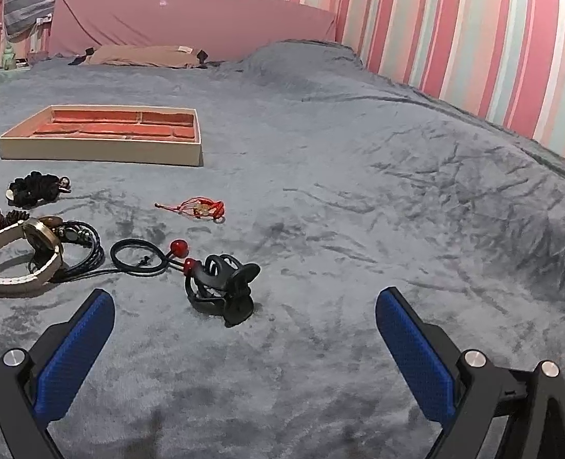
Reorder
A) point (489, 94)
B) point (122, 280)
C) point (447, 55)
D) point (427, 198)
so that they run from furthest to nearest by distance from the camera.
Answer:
1. point (447, 55)
2. point (489, 94)
3. point (427, 198)
4. point (122, 280)

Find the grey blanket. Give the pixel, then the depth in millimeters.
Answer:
(396, 210), 443 millimeters

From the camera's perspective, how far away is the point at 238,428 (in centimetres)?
15.7

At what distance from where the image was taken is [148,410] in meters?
0.148

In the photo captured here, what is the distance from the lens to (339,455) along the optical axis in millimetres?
154

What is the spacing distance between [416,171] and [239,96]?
0.689 meters

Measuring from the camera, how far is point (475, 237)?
15.99 inches

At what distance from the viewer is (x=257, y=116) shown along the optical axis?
782 mm

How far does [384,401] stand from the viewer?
0.192m

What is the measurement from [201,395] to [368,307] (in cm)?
16.4

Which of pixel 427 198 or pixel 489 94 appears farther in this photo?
pixel 489 94

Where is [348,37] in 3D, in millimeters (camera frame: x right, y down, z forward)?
(498, -1298, 1864)

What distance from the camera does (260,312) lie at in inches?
9.58

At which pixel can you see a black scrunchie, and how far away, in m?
(36, 188), 0.268 m

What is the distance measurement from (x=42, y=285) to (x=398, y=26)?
73.13 inches

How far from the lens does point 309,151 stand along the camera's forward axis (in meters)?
0.586

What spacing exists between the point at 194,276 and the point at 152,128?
0.443 metres

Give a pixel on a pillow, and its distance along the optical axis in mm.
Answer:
(149, 56), 1497 mm

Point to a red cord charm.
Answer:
(198, 207)

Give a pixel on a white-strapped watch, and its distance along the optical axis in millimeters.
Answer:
(21, 256), 211 millimeters

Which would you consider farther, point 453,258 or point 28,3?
point 28,3

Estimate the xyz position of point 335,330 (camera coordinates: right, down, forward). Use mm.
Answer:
(43, 80, 244)

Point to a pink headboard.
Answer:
[190,15]
